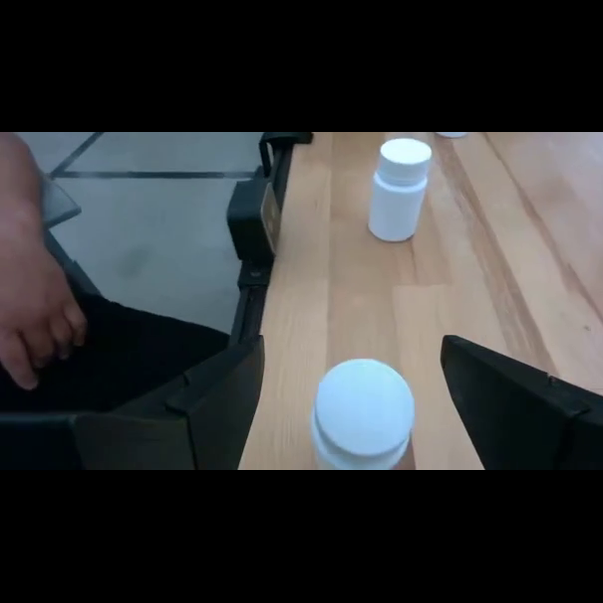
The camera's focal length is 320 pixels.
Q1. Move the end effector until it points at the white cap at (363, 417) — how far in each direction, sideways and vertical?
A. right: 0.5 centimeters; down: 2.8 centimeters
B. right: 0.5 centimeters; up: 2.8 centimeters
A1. A.

